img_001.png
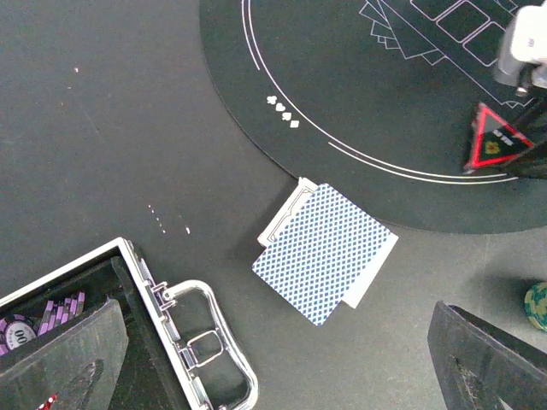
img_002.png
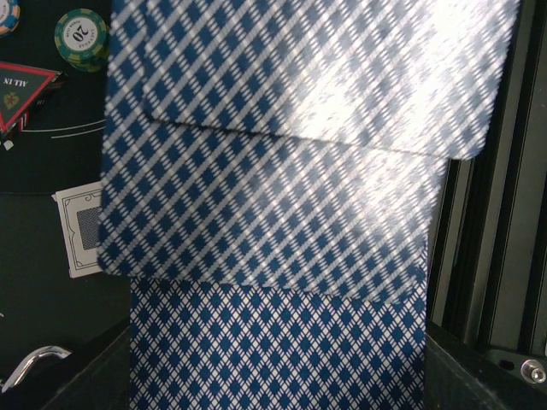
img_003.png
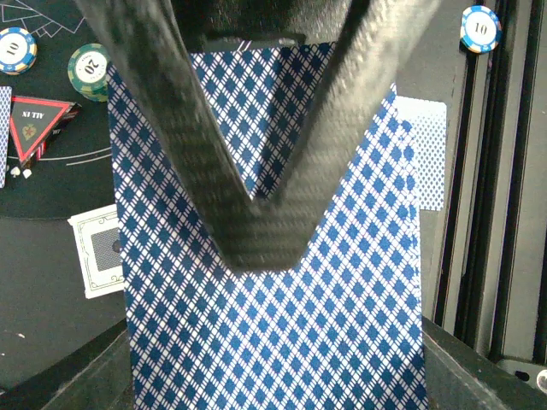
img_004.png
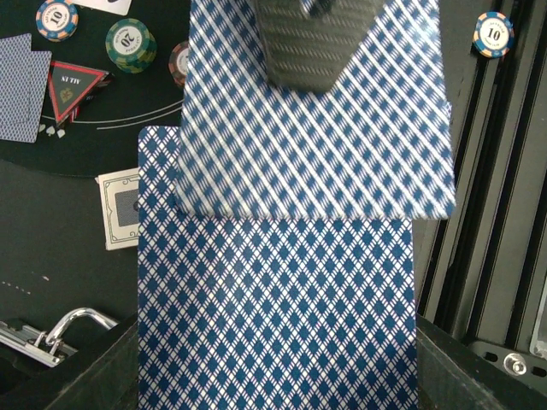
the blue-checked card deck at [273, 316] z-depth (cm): 7.3
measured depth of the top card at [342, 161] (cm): 7.4
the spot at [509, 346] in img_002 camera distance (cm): 24.1
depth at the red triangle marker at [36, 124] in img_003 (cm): 27.2
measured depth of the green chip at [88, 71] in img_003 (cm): 26.2
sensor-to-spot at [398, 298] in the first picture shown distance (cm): 26.6
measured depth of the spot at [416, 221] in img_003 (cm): 6.7
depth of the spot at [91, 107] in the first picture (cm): 31.8
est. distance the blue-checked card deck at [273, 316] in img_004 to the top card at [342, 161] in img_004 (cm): 3.7
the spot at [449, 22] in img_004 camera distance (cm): 28.4
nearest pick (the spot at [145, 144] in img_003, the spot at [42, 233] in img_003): spot at [145, 144] in img_003
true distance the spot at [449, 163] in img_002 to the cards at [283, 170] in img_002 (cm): 25.4
